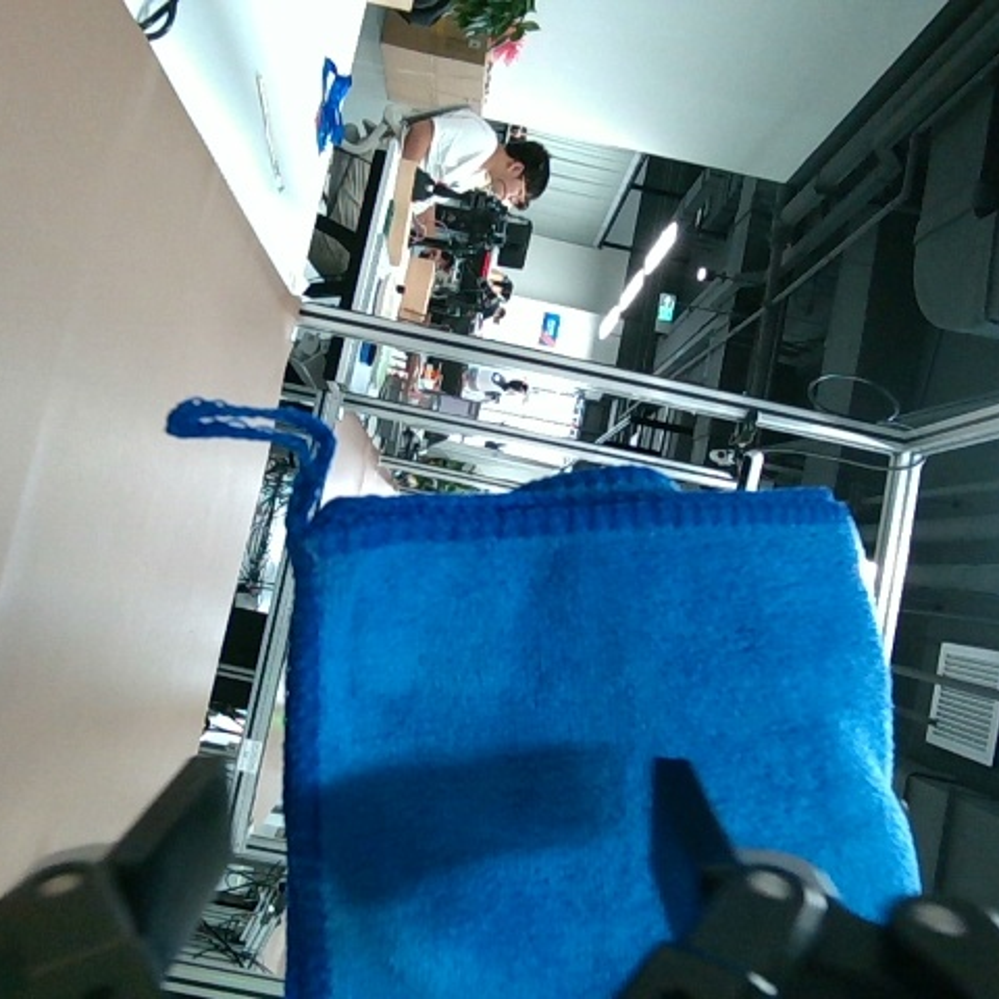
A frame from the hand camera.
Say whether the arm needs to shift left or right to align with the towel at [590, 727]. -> Right!
